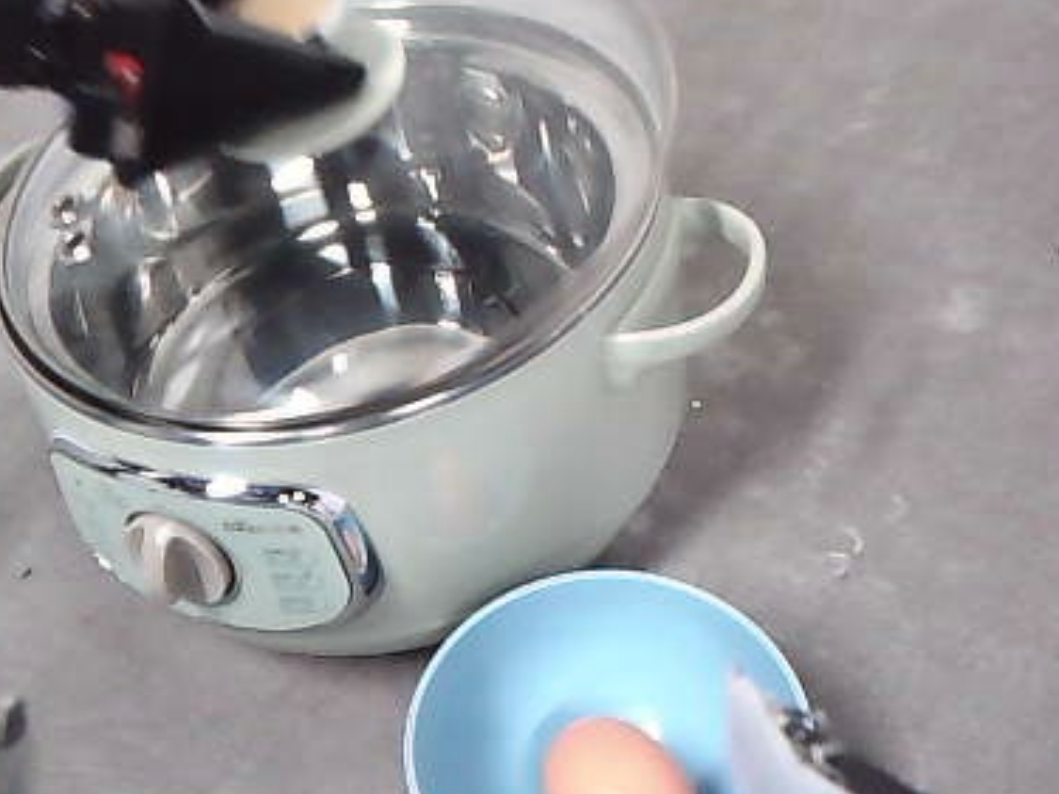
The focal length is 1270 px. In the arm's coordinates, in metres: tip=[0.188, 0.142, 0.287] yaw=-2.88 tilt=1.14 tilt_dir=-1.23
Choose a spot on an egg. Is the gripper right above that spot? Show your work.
Egg: pixel (617, 789)
Spot straight below the gripper: below the picture
Error right in the picture: about 0.034 m
Error up in the picture: about 0.124 m
Picture right, in the arm's axes = (cos(yaw), sin(yaw)) = (cos(-2.88), sin(-2.88)) = (-0.966, -0.259)
Picture up, in the arm's axes = (-sin(yaw), cos(yaw)) = (0.259, -0.966)
Move = error right * picture right + error up * picture up = 0.034 * (-0.966, -0.259) + 0.124 * (0.259, -0.966) = (-0.001, -0.129) m
Goal = tip + move = (0.188, 0.142) + (-0.001, -0.129) = (0.187, 0.013) m
Length of the move = sqrt((-0.001)^2 + (-0.129)^2) = 0.129 m
Lined up (within 0.02 m)? 0.129 >= 0.02, so no
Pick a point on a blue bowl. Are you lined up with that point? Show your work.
Blue bowl: pixel (642, 648)
Spot straight below the gripper: below the picture
Error right in the picture: about 0.048 m
Error up in the picture: about 0.177 m
Picture right, in the arm's axes = (cos(yaw), sin(yaw)) = (cos(-2.88), sin(-2.88)) = (-0.966, -0.259)
Picture up, in the arm's axes = (-sin(yaw), cos(yaw)) = (0.259, -0.966)
Move = error right * picture right + error up * picture up = 0.048 * (-0.966, -0.259) + 0.177 * (0.259, -0.966) = (-0.001, -0.183) m
Goal = tip + move = (0.188, 0.142) + (-0.001, -0.183) = (0.187, -0.041) m
Length of the move = sqrt((-0.001)^2 + (-0.183)^2) = 0.183 m
Lined up (within 0.02 m)? 0.183 >= 0.02, so no
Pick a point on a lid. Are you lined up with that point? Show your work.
Lid: pixel (278, 281)
Spot straight below the gripper: below the picture
Error right in the picture: about -0.080 m
Error up in the picture: about 0.359 m
Picture right, in the arm's axes = (cos(yaw), sin(yaw)) = (cos(-2.88), sin(-2.88)) = (-0.966, -0.259)
Picture up, in the arm's axes = (-sin(yaw), cos(yaw)) = (0.259, -0.966)
Move = error right * picture right + error up * picture up = -0.080 * (-0.966, -0.259) + 0.359 * (0.259, -0.966) = (0.170, -0.326) m
Goal = tip + move = (0.188, 0.142) + (0.170, -0.326) = (0.358, -0.184) m
Length of the move = sqrt(0.170^2 + (-0.326)^2) = 0.368 m
Lined up (within 0.02 m)? 0.368 >= 0.02, so no
